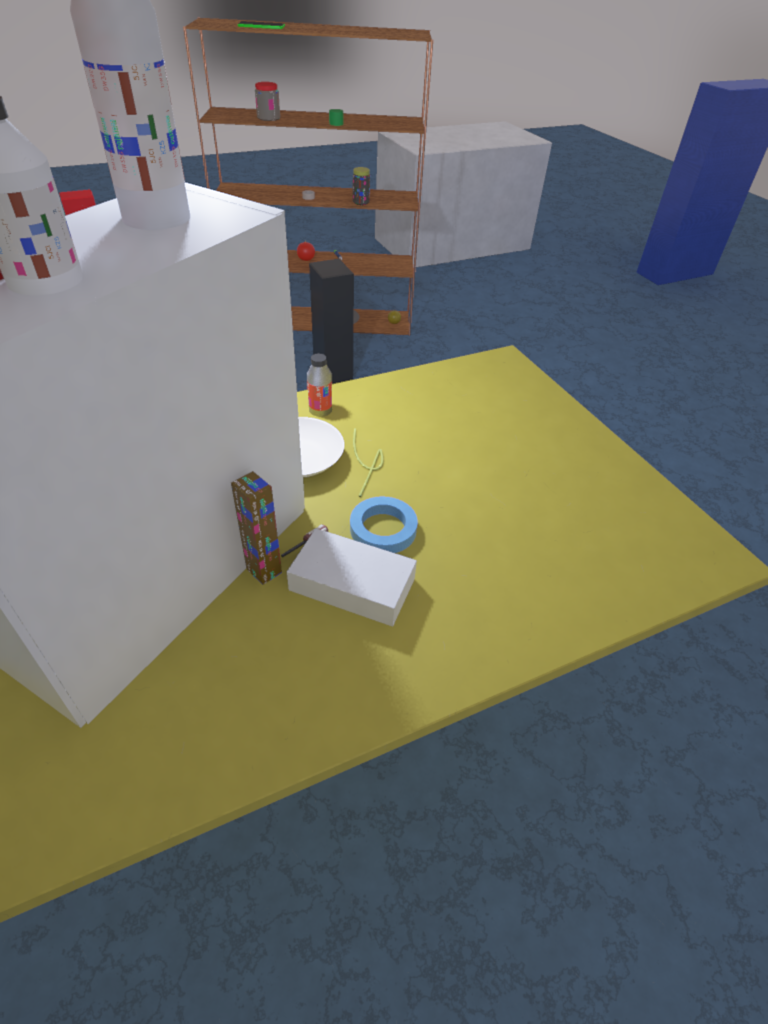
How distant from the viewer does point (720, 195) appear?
308.8cm

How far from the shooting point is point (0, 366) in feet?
1.667

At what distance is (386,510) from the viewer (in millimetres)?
1084

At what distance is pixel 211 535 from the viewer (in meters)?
0.869

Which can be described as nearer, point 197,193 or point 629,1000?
point 197,193

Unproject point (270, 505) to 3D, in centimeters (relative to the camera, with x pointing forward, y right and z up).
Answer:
(87.3, -16.2, 0.9)

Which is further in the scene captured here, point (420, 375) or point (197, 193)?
point (420, 375)

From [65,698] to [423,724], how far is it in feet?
1.471

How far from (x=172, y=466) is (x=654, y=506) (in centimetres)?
85.4

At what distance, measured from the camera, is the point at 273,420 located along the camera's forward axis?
89.0 cm

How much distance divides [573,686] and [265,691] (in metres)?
1.013

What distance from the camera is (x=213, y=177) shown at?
14.059 feet

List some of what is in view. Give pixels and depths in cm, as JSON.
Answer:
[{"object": "bottle", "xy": [319, 386], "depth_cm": 123.4}]

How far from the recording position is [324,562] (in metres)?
0.945

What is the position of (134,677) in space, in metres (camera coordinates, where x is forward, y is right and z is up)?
(0.843, -0.344, -0.228)

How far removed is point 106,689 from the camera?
2.626 feet

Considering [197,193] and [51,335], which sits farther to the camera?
[197,193]

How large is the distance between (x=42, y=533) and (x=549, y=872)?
1.202m
